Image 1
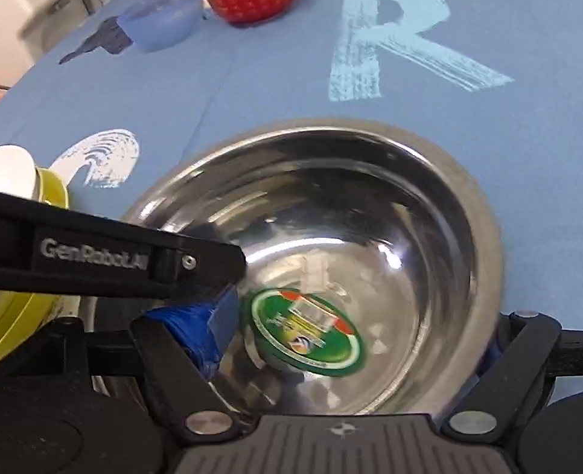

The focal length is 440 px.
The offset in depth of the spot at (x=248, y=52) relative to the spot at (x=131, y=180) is 3 in.
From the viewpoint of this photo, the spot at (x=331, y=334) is 6 in away.
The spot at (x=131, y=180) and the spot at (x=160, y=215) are 5 in apart.
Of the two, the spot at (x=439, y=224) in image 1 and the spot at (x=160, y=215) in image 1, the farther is the spot at (x=160, y=215) in image 1.
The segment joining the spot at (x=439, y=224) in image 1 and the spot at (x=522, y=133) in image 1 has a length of 4 in.
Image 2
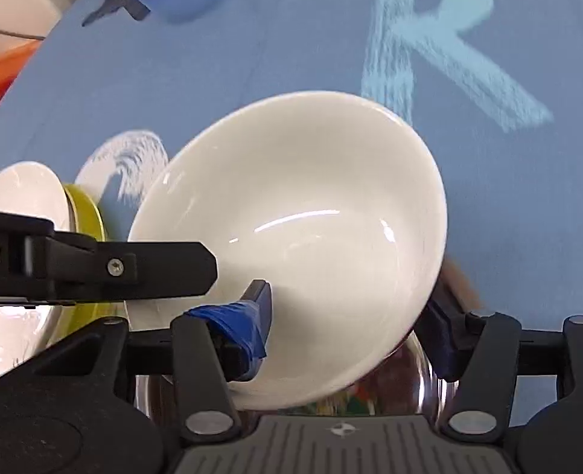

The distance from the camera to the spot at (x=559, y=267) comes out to 7 in.
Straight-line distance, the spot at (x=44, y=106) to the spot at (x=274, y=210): 16 in.
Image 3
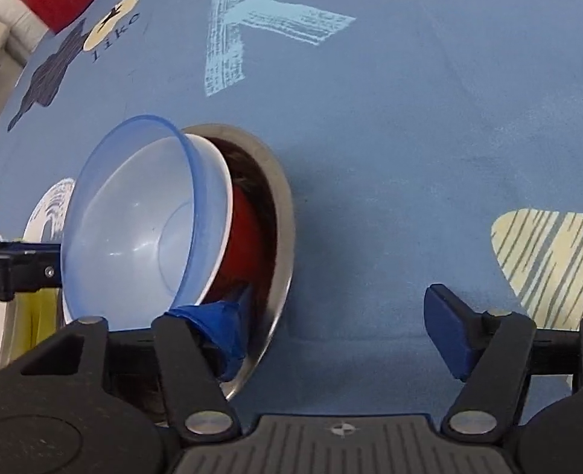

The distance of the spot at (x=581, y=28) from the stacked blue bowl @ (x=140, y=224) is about 9 in.
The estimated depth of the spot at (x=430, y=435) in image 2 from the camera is 2 in.
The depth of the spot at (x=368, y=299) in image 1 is 6 in.
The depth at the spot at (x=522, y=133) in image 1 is 8 in.
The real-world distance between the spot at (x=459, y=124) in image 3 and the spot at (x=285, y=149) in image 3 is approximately 4 in.
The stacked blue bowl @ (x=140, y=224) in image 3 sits 7 in from the camera.
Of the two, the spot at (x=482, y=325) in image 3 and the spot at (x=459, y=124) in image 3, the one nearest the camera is the spot at (x=482, y=325) in image 3.
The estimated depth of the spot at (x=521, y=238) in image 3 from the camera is 6 in.
